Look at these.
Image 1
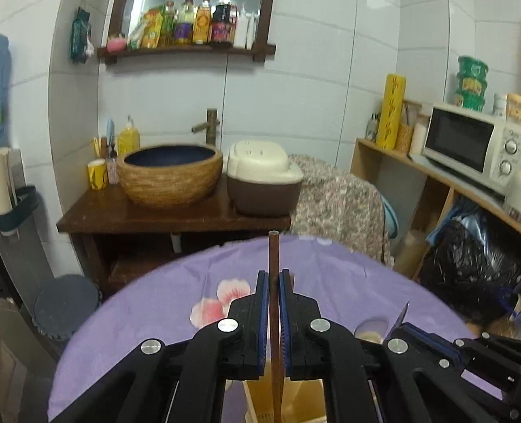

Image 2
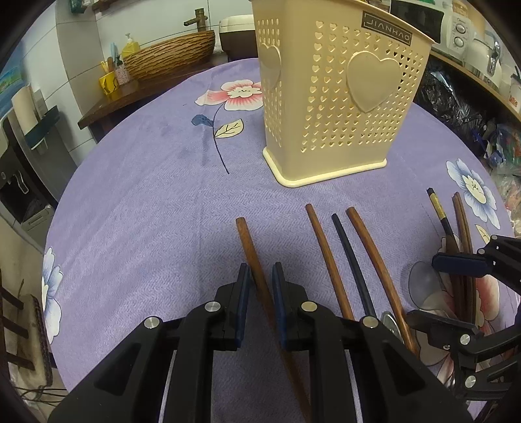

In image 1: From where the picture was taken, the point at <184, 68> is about 0.896 metres away.
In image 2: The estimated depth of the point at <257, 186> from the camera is 0.170 metres.
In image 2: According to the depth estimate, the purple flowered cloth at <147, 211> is 0.158 metres from the camera.
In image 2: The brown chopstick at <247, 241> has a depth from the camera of 0.138 metres.
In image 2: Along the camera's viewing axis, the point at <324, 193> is 0.165 metres out.
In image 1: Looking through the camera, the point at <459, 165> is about 0.678 metres away.
